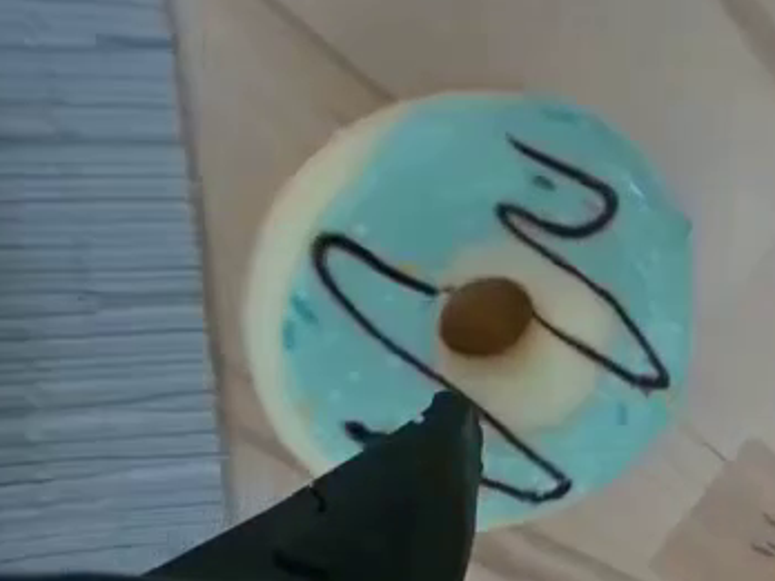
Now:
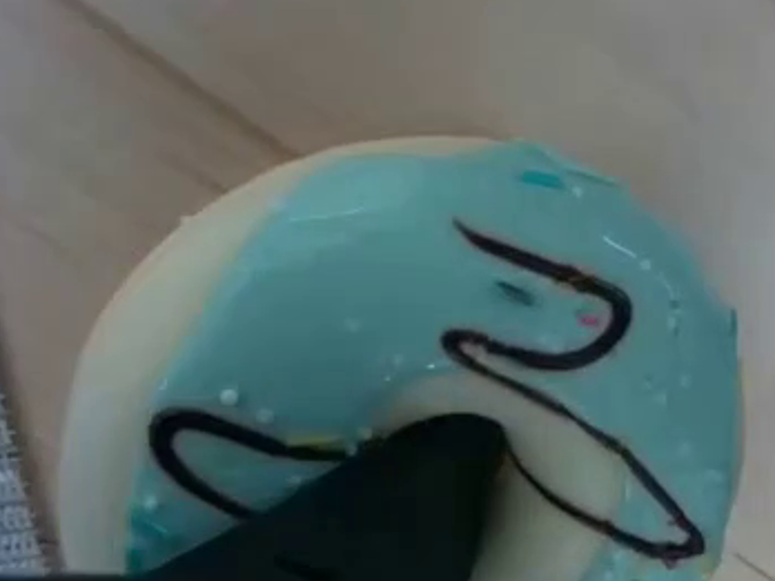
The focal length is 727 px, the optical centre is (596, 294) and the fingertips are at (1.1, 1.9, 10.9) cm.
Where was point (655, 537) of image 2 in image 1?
[635, 370]
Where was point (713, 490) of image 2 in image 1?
[675, 338]
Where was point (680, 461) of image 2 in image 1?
[651, 314]
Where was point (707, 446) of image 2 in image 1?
[669, 305]
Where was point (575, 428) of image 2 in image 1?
[579, 280]
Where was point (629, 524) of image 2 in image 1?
[617, 358]
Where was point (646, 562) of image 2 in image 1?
[629, 389]
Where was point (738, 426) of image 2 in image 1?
[690, 293]
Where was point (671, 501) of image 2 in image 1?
[646, 343]
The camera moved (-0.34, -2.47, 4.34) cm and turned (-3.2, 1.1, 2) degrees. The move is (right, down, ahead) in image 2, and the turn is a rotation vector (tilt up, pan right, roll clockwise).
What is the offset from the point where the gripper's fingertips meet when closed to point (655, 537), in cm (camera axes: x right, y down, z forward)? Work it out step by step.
Same point in image 1: (635, 370)
Lens distortion: small
Without the rotation = (635, 370) rotated by (3.2, -1.1, -2) degrees = (623, 328)
Parallax in y = 328 - 537 = -209 px
Pixels from centre = 328 - 294 = 34 px
Depth = (focal length · move down - pixels from centre · move ahead) / parallax = (727 · (-2.47) - 34 · 4.34) / (-209) = (-1795.69 - 147.56) / (-209) = -1943.25 / (-209) = 9.3 cm
Right of the camera = (x - centre x) · depth / focal length = (655 - 596) · 9.3 / 727 = 0.8 cm
Down from the camera = (y - centre y) · depth / focal length = (537 - 294) · 9.3 / 727 = 3.1 cm
Offset = (right, down, depth) - fingertips = (0.8, 3.1, 9.3) - (1.1, 1.9, 10.9) = (-0.3, 1.2, -1.6) cm
If I closed now, would that point be between the fingertips? yes
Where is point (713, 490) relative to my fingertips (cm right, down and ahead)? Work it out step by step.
Same point in image 1: (675, 338)
Lens distortion: small
Without the rotation = (675, 338) rotated by (3.2, -1.1, -2) degrees = (662, 295)
Parallax in y = 295 - 490 = -195 px
Pixels from centre = 295 - 294 = 1 px
Depth = (focal length · move down - pixels from centre · move ahead) / parallax = (727 · (-2.47) - 1 · 4.34) / (-195) = (-1795.69 - 4.34) / (-195) = -1800.03 / (-195) = 9.2 cm
Right of the camera = (x - centre x) · depth / focal length = (713 - 596) · 9.2 / 727 = 1.5 cm
Down from the camera = (y - centre y) · depth / focal length = (490 - 294) · 9.2 / 727 = 2.5 cm
Offset = (right, down, depth) - fingertips = (1.5, 2.5, 9.2) - (1.1, 1.9, 10.9) = (0.4, 0.6, -1.7) cm
If I closed now, would that point be between the fingertips? yes
